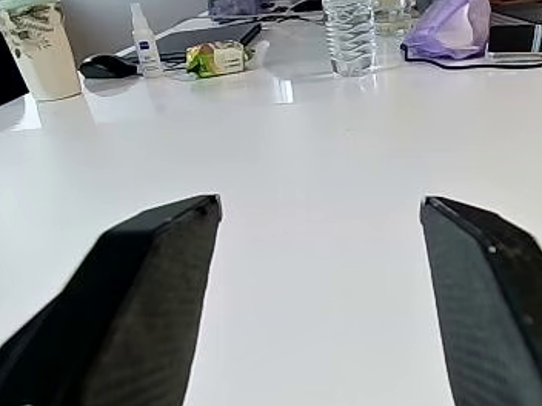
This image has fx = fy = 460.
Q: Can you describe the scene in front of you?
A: I'm looking across a glossy white table, with my two dark gripper fingers on either side of the view. The middle of the table is clear, and the items are gathered toward the far side. They include a patterned cup, a black computer mouse, a small white bottle, a green and yellow packet, a clear plastic bottle and something purple and translucent.
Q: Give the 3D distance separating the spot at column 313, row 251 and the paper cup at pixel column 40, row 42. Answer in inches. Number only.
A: 23.7
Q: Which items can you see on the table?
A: Patterned cup, black mouse, small white bottle, green and yellow packet, clear plastic bottle, purple translucent item, black cable
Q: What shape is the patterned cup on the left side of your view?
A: A tapered cylinder, narrower at the base
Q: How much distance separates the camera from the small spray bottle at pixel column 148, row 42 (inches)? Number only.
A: 31.1
